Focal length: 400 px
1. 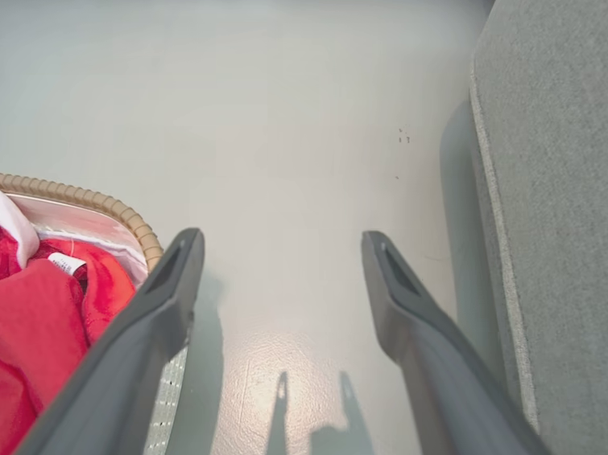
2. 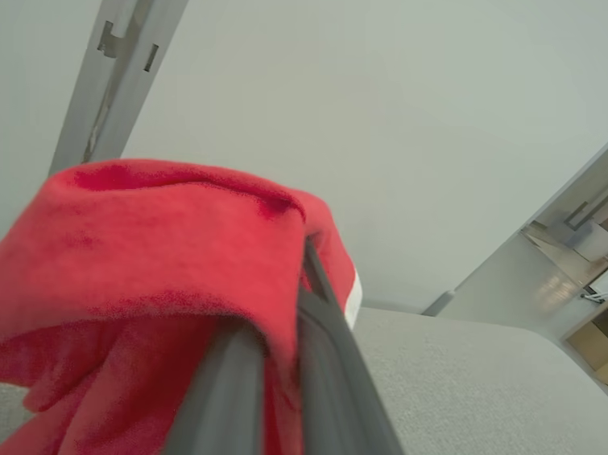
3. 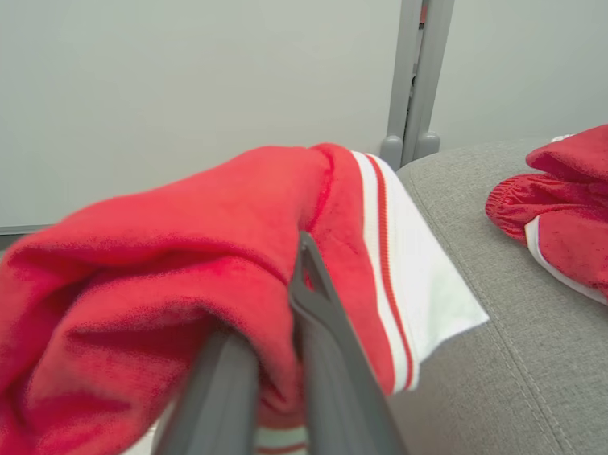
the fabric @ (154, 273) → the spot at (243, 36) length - 604 mm
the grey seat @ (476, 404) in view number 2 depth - 503 mm
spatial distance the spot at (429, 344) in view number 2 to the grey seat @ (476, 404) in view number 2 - 89 mm
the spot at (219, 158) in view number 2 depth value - 593 mm
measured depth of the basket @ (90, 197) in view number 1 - 227 mm
